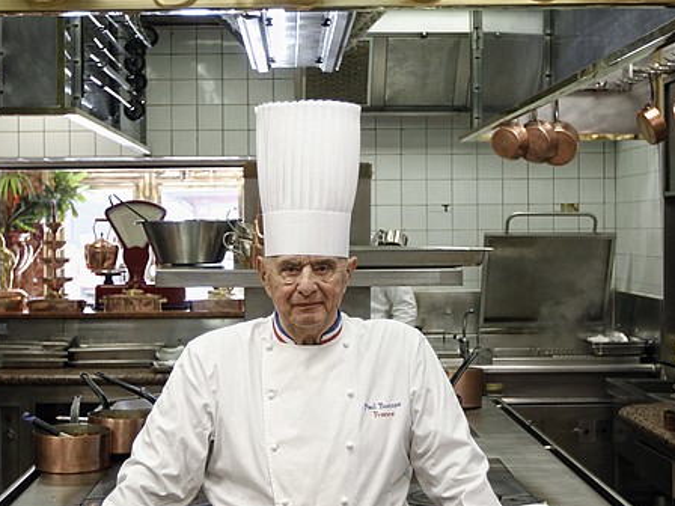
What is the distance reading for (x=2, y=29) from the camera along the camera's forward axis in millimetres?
3411

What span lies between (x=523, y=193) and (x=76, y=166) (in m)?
3.11

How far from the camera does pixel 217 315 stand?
6.58 metres

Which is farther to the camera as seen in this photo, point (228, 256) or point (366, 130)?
point (366, 130)

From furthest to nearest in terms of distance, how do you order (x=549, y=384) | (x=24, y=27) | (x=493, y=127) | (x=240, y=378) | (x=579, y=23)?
(x=549, y=384), (x=493, y=127), (x=24, y=27), (x=579, y=23), (x=240, y=378)

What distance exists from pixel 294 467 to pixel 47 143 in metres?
5.10

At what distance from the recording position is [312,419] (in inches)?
88.7

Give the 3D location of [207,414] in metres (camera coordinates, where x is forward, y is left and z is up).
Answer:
(2.25, 0.29, -0.36)

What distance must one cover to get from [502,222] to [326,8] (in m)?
5.12

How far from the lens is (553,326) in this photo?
7.04m

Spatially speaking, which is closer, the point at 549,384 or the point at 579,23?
the point at 579,23

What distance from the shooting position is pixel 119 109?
5.72 metres

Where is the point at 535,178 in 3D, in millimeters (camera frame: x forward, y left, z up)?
(7051, -1371, 516)

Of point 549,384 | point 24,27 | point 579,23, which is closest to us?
point 579,23

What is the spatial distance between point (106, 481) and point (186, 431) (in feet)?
3.55

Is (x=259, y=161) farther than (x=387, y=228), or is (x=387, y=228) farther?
(x=387, y=228)

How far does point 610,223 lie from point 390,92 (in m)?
1.84

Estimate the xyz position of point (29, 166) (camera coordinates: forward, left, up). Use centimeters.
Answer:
(694, 212, 59)

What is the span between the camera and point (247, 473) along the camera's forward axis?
7.32ft

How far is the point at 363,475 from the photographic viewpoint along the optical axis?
2229 mm

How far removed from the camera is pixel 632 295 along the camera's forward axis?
264 inches

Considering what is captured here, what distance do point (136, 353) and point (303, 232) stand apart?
4447 mm

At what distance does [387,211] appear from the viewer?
7.05m
